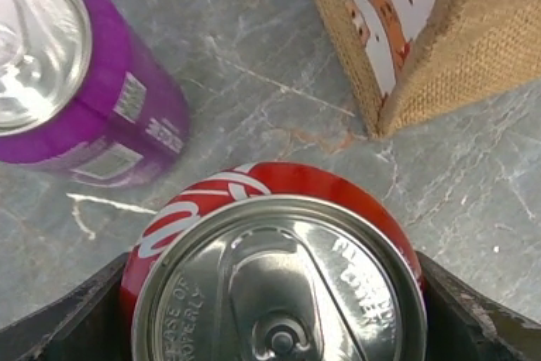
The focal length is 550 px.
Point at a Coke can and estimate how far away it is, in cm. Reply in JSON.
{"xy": [272, 306], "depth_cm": 10.0}
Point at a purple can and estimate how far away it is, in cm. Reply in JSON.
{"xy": [41, 81], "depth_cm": 15.6}
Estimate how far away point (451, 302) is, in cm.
10.9
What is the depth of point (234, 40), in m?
0.269
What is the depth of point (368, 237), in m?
0.102
